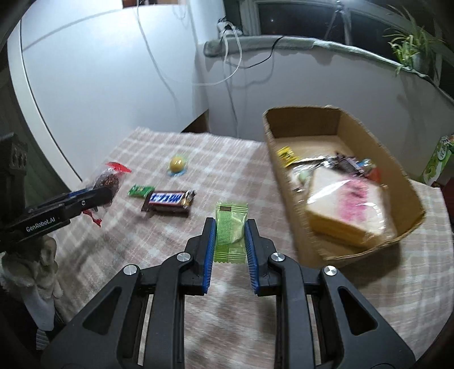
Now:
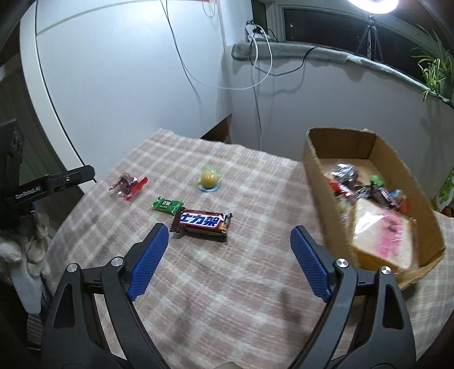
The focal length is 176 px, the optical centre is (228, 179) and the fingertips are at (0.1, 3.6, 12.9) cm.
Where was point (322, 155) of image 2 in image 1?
[285, 134]
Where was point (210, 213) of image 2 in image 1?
[175, 191]
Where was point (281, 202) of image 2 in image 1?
[242, 179]
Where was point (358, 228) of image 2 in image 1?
[317, 194]
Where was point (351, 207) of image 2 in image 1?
[310, 176]
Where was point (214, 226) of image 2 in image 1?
[176, 202]
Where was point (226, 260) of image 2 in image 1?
[189, 234]
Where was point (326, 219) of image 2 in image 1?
[283, 191]
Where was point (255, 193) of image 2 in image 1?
[218, 173]
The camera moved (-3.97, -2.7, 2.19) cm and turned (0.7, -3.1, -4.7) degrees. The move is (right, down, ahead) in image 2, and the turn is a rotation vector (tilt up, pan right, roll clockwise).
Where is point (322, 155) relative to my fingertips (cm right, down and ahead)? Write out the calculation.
In image 1: (285, 134)
Lens distortion: too large to triangulate
Estimated depth ≈ 27.8 cm
Right of the camera ≈ 16.7 cm
Down from the camera ≈ -4.3 cm
Offset = (right, down, depth) − fingertips = (16.7, -4.3, 27.8) − (0.1, 3.6, 12.9) = (16.6, -7.9, 14.9) cm
Is that point where the fingertips would close? no
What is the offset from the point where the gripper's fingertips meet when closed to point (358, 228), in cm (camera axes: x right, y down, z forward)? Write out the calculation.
In image 1: (317, 194)
Lens distortion: too large to triangulate
Estimated depth ≈ 14.5 cm
Right of the camera ≈ 14.1 cm
Down from the camera ≈ 5.4 cm
Offset = (right, down, depth) − fingertips = (14.1, 5.4, 14.5) − (0.1, 3.6, 12.9) = (14.0, 1.8, 1.6) cm
Is that point where the fingertips would close? no
